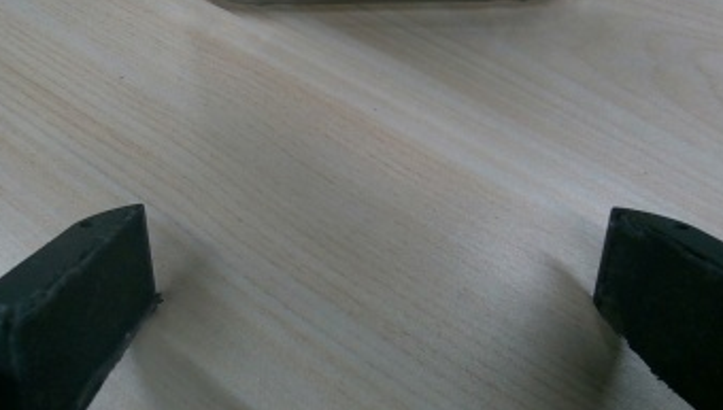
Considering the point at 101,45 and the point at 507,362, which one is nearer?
the point at 507,362

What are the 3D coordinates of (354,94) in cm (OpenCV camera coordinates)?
(-0.2, -2.9, 12.2)

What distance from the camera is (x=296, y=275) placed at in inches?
3.93

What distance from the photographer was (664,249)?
0.243ft

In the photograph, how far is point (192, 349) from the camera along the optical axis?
3.61 inches

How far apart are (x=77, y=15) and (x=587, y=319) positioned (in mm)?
156

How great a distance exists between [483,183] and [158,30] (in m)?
0.10

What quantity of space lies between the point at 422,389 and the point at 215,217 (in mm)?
57

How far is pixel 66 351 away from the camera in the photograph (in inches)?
2.23

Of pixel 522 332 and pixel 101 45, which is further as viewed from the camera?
pixel 101 45

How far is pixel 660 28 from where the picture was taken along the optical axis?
0.14 meters

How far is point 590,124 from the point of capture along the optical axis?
0.12 m

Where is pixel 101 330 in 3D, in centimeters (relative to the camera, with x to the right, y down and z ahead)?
(-3.7, 1.8, 6.4)

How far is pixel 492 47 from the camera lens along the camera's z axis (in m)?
0.13

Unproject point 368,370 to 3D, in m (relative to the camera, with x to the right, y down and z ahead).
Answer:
(0.001, 0.033, 0.092)

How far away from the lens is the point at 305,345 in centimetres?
9.4

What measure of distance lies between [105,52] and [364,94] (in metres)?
0.07

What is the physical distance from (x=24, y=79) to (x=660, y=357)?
157mm

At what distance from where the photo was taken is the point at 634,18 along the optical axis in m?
0.14

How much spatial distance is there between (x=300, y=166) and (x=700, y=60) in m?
0.12

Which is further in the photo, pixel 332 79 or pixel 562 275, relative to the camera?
pixel 332 79
